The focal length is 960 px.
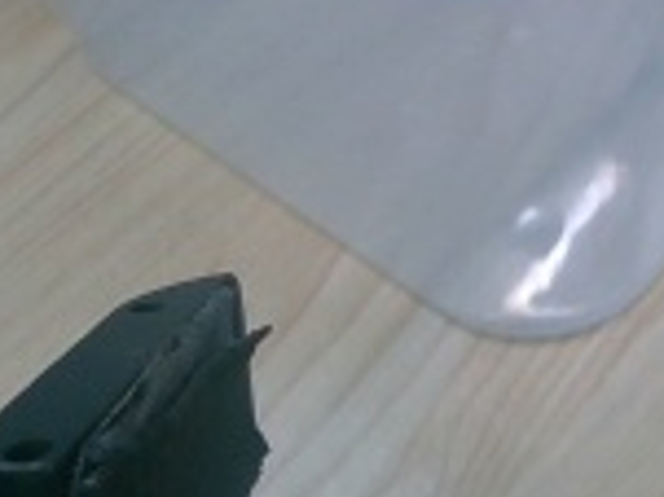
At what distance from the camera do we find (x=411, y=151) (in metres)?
0.226

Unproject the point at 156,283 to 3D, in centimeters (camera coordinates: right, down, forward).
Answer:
(-3.7, 0.8, 22.0)

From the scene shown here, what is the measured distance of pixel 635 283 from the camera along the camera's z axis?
7.44 inches

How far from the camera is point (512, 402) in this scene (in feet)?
0.592

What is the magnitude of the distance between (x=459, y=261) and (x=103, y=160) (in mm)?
94

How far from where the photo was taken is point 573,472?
169 mm

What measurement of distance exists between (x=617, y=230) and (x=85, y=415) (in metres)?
0.143

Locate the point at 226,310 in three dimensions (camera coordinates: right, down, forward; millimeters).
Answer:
(-11, 7, 105)

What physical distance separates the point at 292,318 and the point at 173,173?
0.179 feet

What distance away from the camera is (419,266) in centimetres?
20.5

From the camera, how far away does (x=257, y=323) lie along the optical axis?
0.207m

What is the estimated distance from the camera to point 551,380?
181 mm

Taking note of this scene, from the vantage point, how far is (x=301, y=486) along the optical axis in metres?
0.181

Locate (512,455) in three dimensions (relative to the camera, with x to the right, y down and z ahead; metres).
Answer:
(0.034, 0.039, 0.174)

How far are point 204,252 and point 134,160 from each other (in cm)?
3.6

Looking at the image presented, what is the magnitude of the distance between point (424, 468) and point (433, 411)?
12 millimetres

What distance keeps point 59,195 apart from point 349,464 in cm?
10.4

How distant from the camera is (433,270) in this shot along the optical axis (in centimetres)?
20.4
